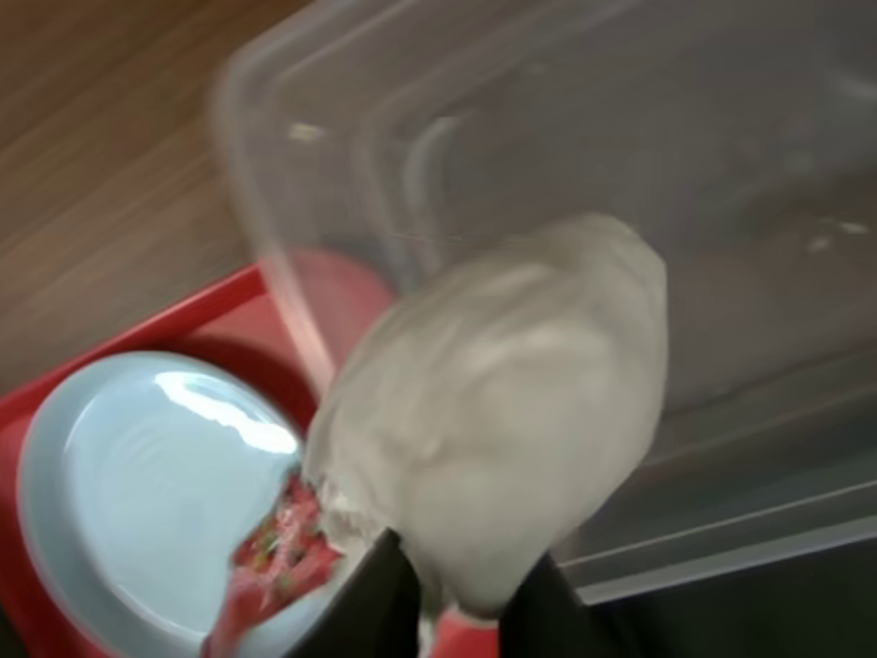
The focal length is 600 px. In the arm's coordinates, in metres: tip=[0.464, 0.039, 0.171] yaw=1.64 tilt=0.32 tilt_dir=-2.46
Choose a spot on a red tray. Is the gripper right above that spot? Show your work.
Red tray: pixel (220, 328)
Spot straight below the gripper: (455, 545)
Error right in the image ≈ -0.154 m
Error up in the image ≈ 0.000 m
Image right, in the arm's axes = (cos(yaw), sin(yaw)) = (cos(1.64), sin(1.64)) = (-0.069, 0.998)
Image up, in the arm's axes = (-sin(yaw), cos(yaw)) = (-0.998, -0.069)
Move = error right × image right + error up × image up = -0.154 × (-0.069, 0.998) + 0.000 × (-0.998, -0.069) = (0.011, -0.154) m
New position = tip + move = (0.464, 0.039) + (0.011, -0.154) = (0.475, -0.115) m
Distance to move = √(0.011² + (-0.154)²) = 0.154 m
Lined up (within 0.02 m)? 0.154 ≥ 0.02, so no
